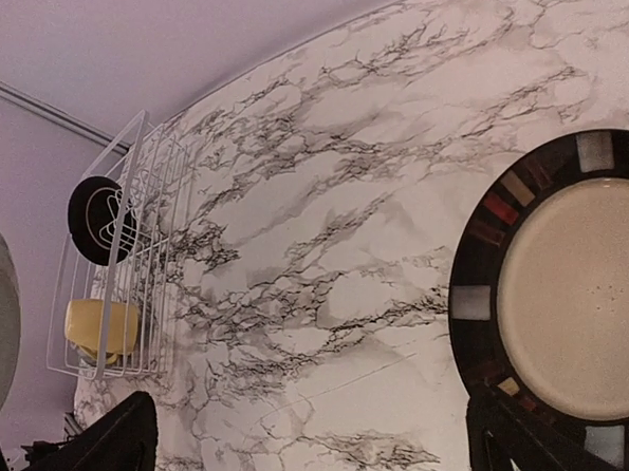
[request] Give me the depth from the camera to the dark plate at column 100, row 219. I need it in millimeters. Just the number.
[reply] 532
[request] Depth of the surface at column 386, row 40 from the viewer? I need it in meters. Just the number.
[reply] 0.385
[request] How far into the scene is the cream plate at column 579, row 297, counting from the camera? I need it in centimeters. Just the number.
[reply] 19.3
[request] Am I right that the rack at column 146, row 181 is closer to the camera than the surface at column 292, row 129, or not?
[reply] no
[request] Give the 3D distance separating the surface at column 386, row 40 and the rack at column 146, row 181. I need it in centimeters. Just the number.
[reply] 54.2
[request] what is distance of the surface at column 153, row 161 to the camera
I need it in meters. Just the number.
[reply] 0.675
